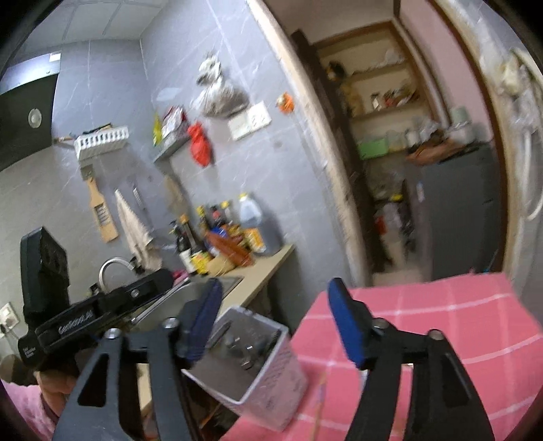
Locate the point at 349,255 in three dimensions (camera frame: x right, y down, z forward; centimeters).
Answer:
(28.9, 10.0, 75.2)

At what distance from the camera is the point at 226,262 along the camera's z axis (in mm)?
782

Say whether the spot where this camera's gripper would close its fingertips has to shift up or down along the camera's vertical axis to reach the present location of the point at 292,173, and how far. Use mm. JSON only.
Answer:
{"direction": "up", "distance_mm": 232}

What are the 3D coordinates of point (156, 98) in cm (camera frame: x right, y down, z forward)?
(-65.0, -72.9, 86.4)

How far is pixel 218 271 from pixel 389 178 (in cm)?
166.1

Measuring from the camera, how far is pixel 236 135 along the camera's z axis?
74.4cm

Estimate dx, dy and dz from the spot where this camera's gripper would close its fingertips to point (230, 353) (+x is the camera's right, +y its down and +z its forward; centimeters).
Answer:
(-5.6, 12.6, 10.4)

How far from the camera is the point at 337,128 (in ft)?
4.219

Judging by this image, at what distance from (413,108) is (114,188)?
2.243 meters

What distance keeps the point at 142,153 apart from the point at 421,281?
1.923 m

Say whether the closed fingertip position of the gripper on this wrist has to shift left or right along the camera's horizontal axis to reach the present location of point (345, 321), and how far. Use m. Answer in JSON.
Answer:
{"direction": "right", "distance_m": 0.033}

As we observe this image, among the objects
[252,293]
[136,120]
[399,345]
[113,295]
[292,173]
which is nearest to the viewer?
[399,345]

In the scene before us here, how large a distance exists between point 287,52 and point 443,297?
825 millimetres

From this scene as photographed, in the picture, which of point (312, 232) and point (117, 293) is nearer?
point (117, 293)

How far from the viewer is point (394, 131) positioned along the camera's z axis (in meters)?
1.504

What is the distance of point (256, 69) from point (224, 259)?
0.734 meters

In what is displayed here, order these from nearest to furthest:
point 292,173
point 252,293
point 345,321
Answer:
point 345,321
point 252,293
point 292,173

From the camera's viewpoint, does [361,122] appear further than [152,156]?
Yes

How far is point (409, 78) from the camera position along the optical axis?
119.5 centimetres

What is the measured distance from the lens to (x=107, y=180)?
688 mm

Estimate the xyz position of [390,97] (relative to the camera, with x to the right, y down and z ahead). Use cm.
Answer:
(103.5, -115.5, 135.4)

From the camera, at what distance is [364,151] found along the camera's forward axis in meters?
1.553

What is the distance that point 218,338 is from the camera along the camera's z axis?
0.228 m

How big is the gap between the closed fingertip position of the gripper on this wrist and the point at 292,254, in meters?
0.739

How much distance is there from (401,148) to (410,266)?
997 millimetres

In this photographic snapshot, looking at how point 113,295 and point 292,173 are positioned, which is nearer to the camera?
point 113,295

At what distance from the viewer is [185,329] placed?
2.97 inches
